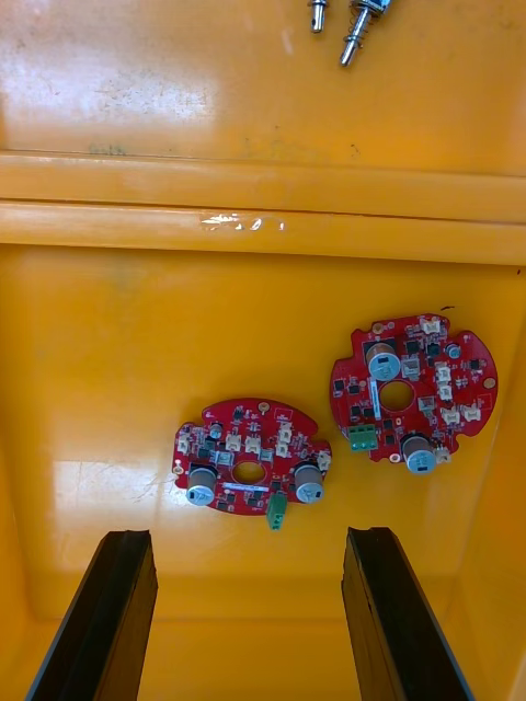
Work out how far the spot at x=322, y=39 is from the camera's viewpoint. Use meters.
0.193m
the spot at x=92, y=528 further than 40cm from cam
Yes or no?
no
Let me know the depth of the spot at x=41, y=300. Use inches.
9.0in
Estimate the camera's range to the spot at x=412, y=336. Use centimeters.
22.9cm
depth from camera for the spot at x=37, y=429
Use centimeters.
25.6cm
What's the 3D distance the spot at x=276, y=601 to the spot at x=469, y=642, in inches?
5.3in
